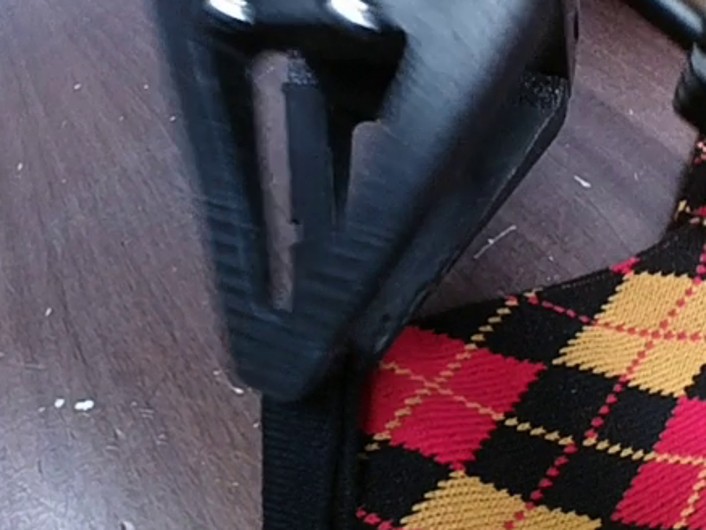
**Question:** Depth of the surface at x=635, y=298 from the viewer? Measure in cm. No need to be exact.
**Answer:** The camera is 13 cm from the surface at x=635, y=298.

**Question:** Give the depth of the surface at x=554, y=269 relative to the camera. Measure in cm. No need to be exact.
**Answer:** 15 cm or so.

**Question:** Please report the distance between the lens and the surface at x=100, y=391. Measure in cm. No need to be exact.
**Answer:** 12 cm.

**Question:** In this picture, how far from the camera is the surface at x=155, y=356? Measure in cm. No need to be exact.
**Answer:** The depth is 13 cm.

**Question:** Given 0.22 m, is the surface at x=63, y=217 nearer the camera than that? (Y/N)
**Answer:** Y

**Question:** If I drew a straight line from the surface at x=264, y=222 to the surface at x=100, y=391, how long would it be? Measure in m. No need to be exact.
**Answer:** About 0.07 m, straight-line.

